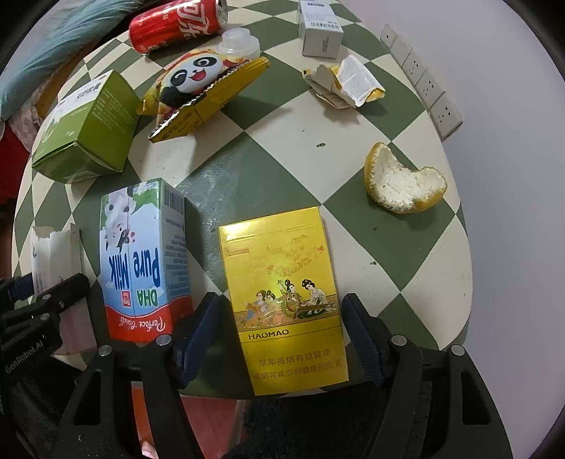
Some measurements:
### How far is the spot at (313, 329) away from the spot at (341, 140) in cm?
12.6

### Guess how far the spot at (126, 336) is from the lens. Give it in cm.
9.1

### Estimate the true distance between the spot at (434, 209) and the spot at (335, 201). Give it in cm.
8.3

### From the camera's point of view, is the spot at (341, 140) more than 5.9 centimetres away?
Yep.

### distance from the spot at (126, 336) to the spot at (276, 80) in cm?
21.5

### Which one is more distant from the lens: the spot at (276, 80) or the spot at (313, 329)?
spot at (276, 80)

